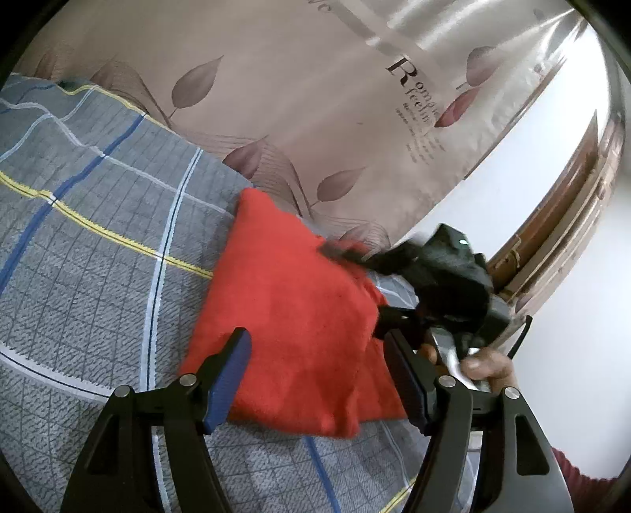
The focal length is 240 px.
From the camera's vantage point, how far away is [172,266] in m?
0.161

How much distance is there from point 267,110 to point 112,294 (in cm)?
31.4

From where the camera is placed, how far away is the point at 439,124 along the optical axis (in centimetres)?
34.9

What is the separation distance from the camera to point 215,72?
0.238 meters

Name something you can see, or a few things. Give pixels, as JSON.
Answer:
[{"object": "plaid bedspread", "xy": [99, 237]}, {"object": "red sweater", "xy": [292, 312]}]

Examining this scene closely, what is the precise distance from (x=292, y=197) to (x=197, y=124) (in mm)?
202

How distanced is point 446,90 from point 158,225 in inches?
18.15

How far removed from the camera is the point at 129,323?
10.6cm

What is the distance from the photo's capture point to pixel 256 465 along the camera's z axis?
9.9 centimetres

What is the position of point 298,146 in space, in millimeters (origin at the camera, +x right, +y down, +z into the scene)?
(-27, -185, 344)

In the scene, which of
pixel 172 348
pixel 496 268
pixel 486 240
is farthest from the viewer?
pixel 496 268

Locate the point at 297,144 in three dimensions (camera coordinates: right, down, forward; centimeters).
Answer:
(-2.8, -18.7, 34.2)

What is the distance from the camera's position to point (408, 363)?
0.083 meters

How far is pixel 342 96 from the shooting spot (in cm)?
29.6

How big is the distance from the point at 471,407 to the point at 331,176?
389 mm

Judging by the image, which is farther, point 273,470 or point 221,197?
point 221,197

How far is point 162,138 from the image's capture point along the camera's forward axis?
241 millimetres

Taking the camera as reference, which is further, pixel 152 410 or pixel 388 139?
pixel 388 139
